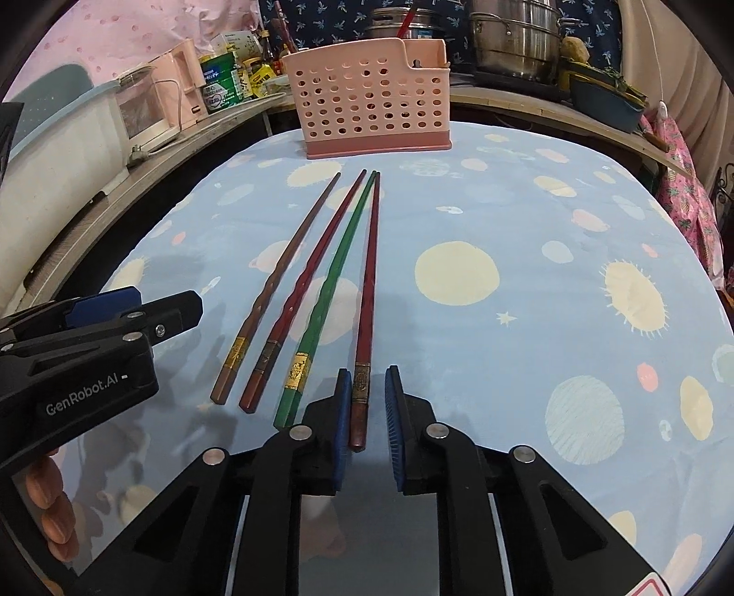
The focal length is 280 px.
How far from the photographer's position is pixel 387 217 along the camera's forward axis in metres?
0.208

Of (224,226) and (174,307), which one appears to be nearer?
(174,307)

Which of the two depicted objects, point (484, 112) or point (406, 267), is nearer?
point (406, 267)

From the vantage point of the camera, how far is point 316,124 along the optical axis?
287 millimetres

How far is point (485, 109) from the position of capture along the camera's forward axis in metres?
0.465

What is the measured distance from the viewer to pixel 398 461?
0.244 ft

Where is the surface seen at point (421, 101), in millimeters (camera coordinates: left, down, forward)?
(-59, -235, 257)

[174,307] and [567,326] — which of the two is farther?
[567,326]

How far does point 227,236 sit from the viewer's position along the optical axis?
226mm

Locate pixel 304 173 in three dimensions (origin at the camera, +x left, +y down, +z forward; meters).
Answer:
(0.072, -0.149, 0.286)

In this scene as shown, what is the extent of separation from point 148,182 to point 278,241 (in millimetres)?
263

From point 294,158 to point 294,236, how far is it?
19.2 cm

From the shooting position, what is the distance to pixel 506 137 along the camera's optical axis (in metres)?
0.326

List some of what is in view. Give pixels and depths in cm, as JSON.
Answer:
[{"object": "pink perforated utensil basket", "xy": [371, 96], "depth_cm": 25.4}]

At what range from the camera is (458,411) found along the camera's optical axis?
11.5 cm

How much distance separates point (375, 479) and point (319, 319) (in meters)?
0.086

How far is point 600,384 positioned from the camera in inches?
4.17

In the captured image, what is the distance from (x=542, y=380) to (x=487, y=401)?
0.032 m
